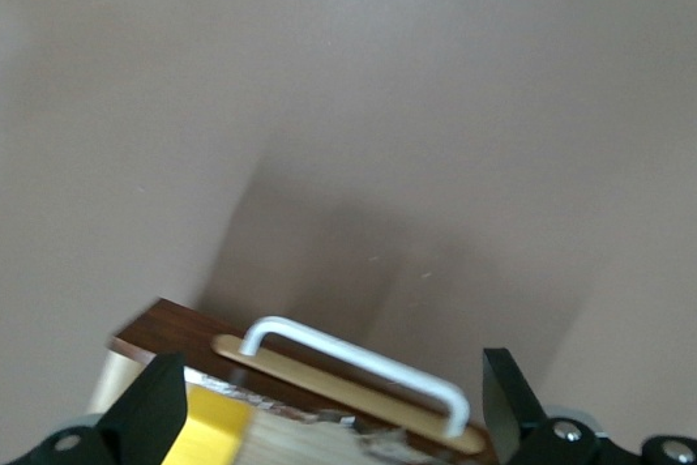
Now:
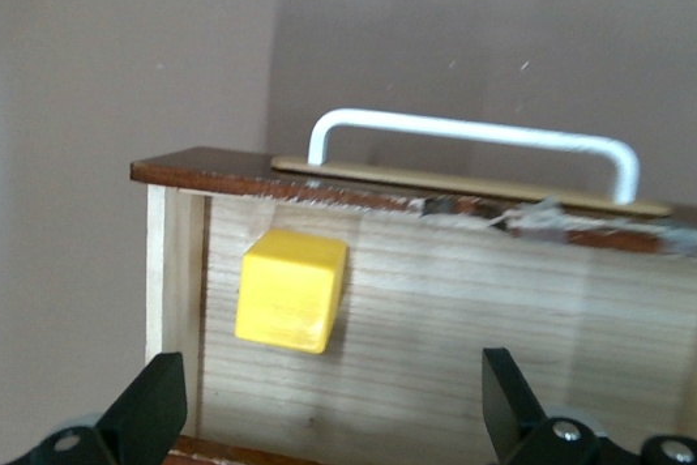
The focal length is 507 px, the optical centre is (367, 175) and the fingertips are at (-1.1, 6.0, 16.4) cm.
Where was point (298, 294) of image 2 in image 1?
[208, 449]
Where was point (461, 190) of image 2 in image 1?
[344, 402]
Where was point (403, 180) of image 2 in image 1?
[305, 386]
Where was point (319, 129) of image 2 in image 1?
[256, 330]
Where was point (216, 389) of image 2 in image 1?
out of view
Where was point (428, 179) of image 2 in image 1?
[323, 387]
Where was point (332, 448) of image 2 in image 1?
out of view
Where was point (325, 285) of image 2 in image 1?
[228, 443]
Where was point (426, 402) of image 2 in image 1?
out of view
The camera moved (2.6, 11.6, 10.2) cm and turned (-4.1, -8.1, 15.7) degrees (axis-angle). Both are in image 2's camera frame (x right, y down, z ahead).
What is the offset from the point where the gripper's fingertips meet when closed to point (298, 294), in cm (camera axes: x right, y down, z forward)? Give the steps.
Match in image 1: (208, 449)
Lens distortion: small
Corrected for the turn = (208, 449) rotated by (4.1, 8.1, -15.7) degrees = (357, 420)
Disparity in y = 420 - 294 = 126 px
Pixels from centre = 420 - 175 = 245 px
Depth = (focal length × move down - pixels from centre × move ahead) / disparity = (507 × 11.6 - 245 × 10.2) / 126 = (5881.2 - 2499) / 126 = 3382.2 / 126 = 26.8 cm
Right of the camera = (x - centre x) × depth / focal length = (298 - 367) × 26.8 / 507 = -3.6 cm
Down from the camera = (y - centre y) × depth / focal length = (294 - 175) × 26.8 / 507 = 6.3 cm
From the fingertips = (right, down, depth) - fingertips = (-3.6, 6.3, 26.8) - (-1.1, 6.0, 16.4) = (-2.5, 0.3, 10.4) cm
Is that point where the fingertips would close? no
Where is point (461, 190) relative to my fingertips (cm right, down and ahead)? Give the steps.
Match in image 1: (344, 402)
Lens distortion: small
Corrected for the turn = (344, 402) rotated by (4.1, 8.1, -15.7) degrees = (471, 351)
Disparity in y = 351 - 190 = 161 px
Pixels from centre = 351 - 175 = 176 px
Depth = (focal length × move down - pixels from centre × move ahead) / disparity = (507 × 11.6 - 176 × 10.2) / 161 = (5881.2 - 1795.2) / 161 = 4086 / 161 = 25.4 cm
Right of the camera = (x - centre x) × depth / focal length = (461 - 367) × 25.4 / 507 = 4.7 cm
Down from the camera = (y - centre y) × depth / focal length = (190 - 175) × 25.4 / 507 = 0.8 cm
From the fingertips = (right, down, depth) - fingertips = (4.7, 0.8, 25.4) - (-1.1, 6.0, 16.4) = (5.8, -5.2, 9.0) cm
Is that point where the fingertips would close? no
